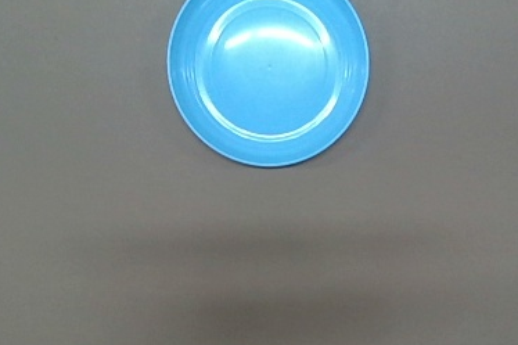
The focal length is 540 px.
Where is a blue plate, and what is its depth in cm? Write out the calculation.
Pixel: (268, 46)
Edges: (168, 63), (369, 63)
Size in the image = 369 − 168 = 201 px
True size ≈ 19.9 cm
Depth = focal length × true size ÷ size in the image = 540 × 19.9 ÷ 201 = 53.5 cm
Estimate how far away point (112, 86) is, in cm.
55.1
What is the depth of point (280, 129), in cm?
55.8
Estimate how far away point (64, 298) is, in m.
0.596
